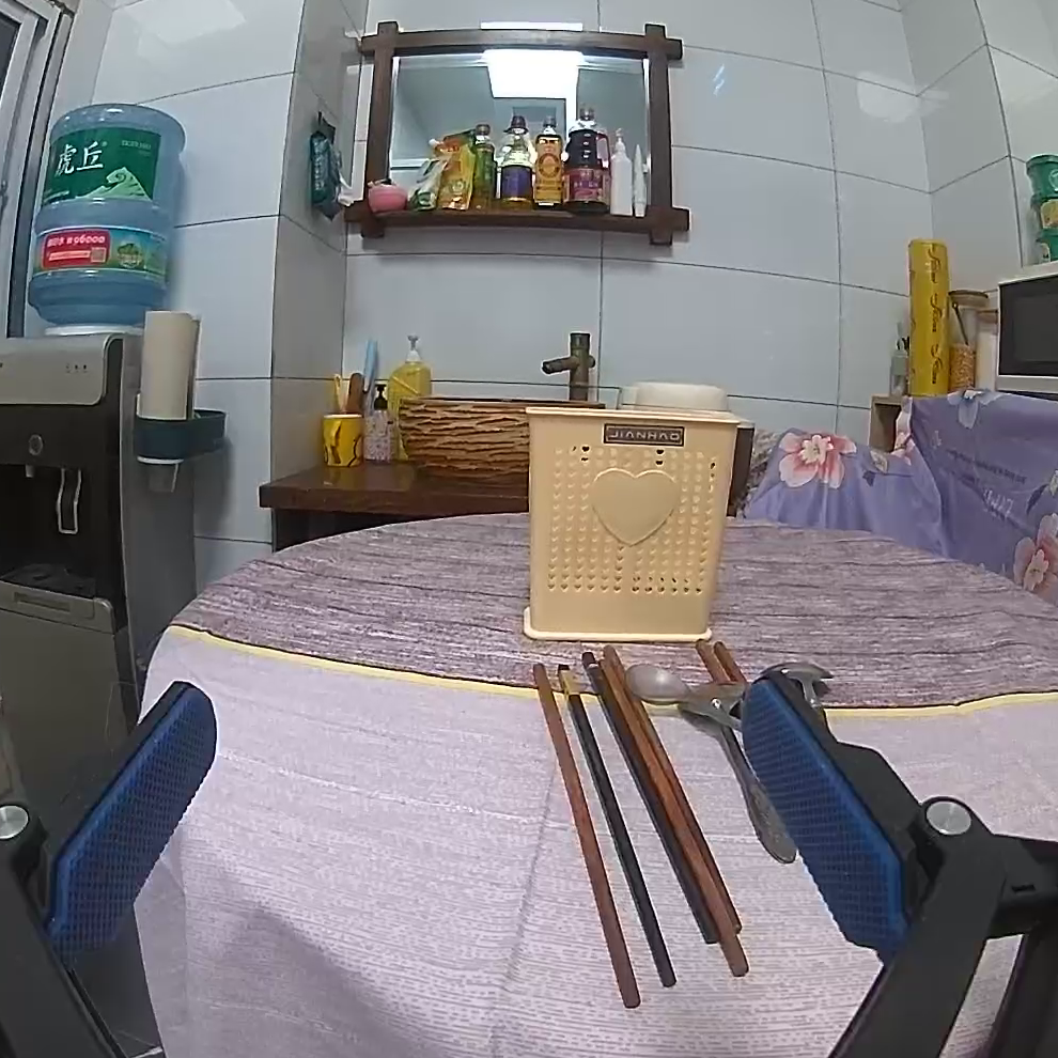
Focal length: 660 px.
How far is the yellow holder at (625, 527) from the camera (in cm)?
44.7
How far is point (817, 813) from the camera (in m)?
0.076
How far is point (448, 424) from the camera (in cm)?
107.3
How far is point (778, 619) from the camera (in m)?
0.472
